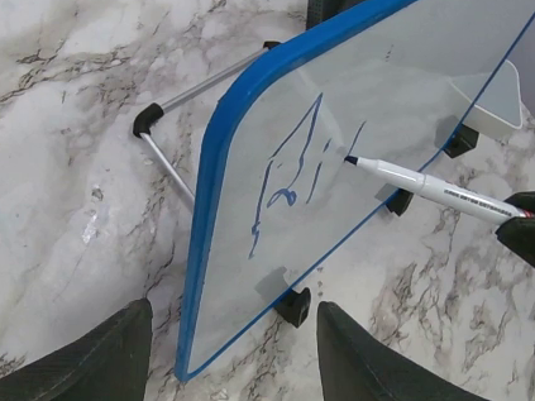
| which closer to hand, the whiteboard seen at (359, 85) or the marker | whiteboard |
